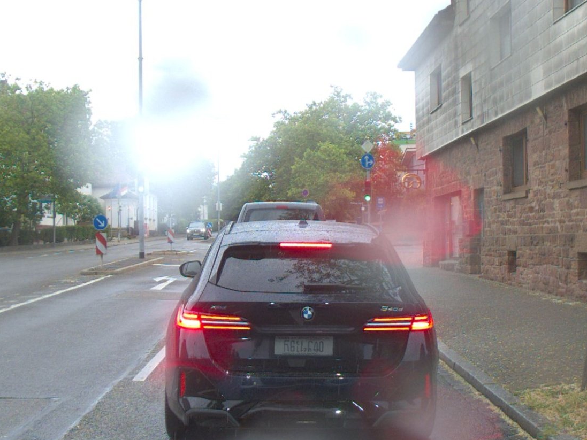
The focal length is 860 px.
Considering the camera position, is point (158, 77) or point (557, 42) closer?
point (557, 42)

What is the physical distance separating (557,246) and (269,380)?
37.8 feet

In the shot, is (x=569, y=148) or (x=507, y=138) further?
(x=507, y=138)

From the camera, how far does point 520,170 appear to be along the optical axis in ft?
61.5

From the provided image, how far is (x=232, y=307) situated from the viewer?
5347 mm

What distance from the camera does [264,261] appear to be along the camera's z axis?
5307 mm

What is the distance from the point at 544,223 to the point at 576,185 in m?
1.87

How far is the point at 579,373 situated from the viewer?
7.85m

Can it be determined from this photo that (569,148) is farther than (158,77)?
No

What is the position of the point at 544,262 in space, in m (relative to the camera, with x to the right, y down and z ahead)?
(4.73, 0.77, 16.20)

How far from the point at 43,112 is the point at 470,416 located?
201 feet

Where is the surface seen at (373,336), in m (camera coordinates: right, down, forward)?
(0.50, 0.70, 5.40)

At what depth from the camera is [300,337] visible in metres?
5.25

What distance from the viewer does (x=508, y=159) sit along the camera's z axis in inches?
749

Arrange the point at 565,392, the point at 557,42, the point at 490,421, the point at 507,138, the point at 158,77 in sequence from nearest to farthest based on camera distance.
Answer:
the point at 490,421 < the point at 565,392 < the point at 557,42 < the point at 507,138 < the point at 158,77

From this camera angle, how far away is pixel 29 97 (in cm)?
5773

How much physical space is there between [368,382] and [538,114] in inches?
498

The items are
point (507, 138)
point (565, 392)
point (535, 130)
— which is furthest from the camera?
point (507, 138)

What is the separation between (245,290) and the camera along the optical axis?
526 cm

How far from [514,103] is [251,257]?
43.4 feet

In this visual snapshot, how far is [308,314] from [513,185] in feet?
47.9

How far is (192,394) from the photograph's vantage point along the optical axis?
210 inches

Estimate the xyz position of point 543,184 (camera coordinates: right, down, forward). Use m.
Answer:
(4.81, -0.66, 16.49)
